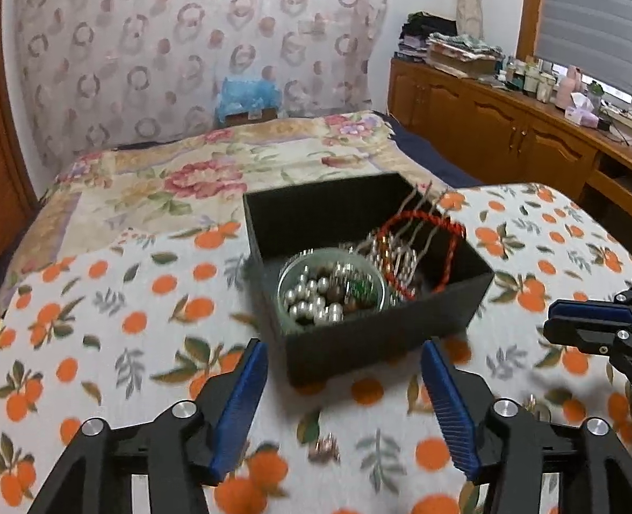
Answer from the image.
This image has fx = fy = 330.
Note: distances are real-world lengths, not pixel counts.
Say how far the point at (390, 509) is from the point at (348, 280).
0.14 m
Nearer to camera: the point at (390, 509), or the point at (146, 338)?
the point at (390, 509)
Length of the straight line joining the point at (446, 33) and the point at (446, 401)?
2.26 m
